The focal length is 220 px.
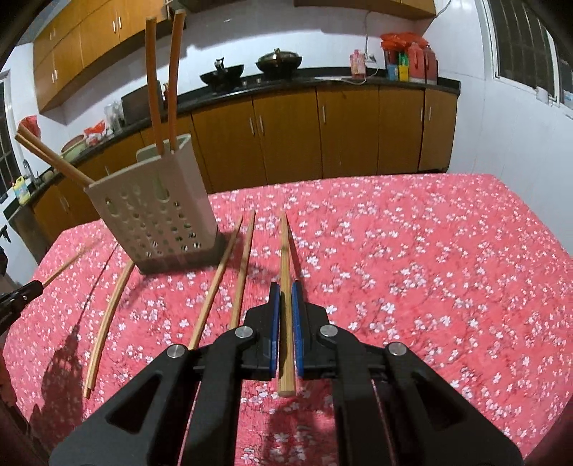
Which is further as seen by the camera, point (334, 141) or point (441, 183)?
point (334, 141)

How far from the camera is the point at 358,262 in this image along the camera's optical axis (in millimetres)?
230

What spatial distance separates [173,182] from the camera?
0.18 meters

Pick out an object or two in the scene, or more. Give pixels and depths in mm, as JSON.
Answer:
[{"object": "red flowered cloth", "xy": [412, 251], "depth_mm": 231}]

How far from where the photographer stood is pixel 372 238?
0.26m

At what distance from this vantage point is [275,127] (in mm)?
1210

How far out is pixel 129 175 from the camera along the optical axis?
6.42 inches

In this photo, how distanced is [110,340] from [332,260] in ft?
0.92

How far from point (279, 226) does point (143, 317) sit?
0.679ft

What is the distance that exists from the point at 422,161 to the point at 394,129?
0.39 meters

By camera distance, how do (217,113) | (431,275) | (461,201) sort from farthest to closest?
1. (217,113)
2. (461,201)
3. (431,275)

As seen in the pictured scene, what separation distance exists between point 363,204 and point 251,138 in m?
1.12

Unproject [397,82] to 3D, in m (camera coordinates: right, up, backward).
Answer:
(0.721, 0.972, -1.047)

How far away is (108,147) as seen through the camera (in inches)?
42.55

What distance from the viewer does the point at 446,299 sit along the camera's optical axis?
0.564ft

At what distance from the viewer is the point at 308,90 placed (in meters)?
1.08

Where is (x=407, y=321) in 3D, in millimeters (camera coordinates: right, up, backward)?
(109, -80, -166)

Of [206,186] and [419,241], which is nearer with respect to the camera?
[419,241]
